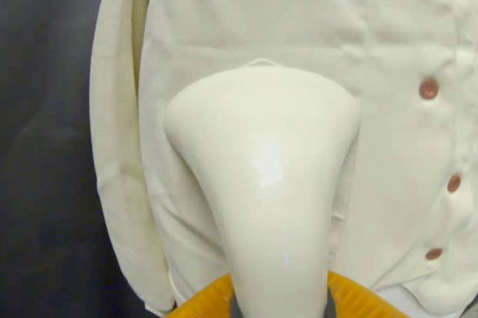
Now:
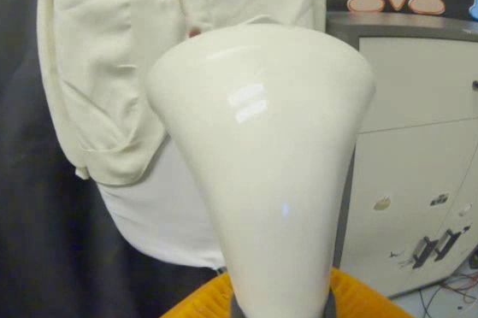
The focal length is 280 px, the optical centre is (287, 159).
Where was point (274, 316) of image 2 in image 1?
moved
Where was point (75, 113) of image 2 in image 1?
[188, 252]
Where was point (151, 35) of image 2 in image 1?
[403, 159]
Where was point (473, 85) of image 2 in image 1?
out of view
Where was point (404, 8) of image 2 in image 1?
out of view
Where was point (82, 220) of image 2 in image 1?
out of view
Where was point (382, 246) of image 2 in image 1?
out of view
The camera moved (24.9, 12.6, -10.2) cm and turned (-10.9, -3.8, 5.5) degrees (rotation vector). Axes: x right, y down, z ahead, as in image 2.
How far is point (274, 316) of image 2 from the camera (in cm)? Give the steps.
Match in image 1: it moved, so can't triangulate
Depth ≈ 9.3 cm
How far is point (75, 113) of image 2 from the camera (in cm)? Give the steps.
Match in image 1: (188, 252)
Lens distortion: too large to triangulate
Depth ≈ 31.5 cm
